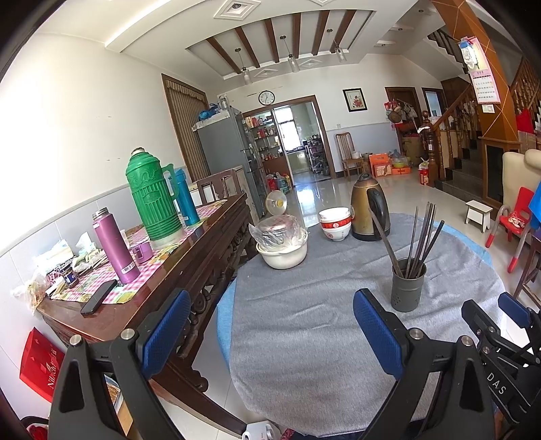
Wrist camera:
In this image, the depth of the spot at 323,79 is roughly 366 centimeters.
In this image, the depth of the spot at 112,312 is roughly 32 centimeters.
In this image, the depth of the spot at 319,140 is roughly 459 centimeters.
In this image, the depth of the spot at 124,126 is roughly 139 centimeters.
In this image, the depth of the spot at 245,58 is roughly 269 centimeters.
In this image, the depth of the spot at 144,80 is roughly 161 centimeters.
